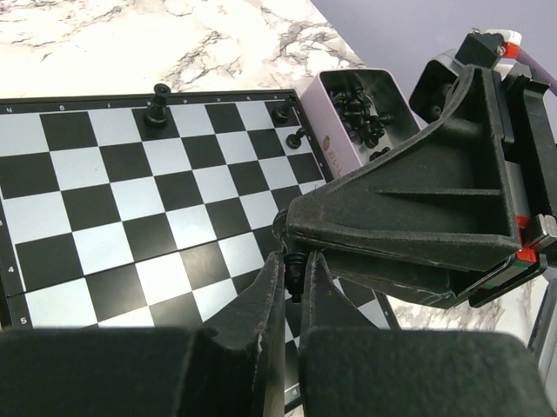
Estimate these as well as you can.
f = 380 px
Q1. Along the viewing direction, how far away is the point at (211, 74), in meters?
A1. 0.395m

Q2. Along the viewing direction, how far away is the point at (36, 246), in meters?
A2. 0.261m

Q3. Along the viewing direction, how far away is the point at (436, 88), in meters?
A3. 0.227m

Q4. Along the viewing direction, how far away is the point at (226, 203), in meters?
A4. 0.326m

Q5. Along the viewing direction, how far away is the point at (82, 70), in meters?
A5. 0.340m

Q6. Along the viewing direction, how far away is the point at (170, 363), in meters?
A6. 0.033m

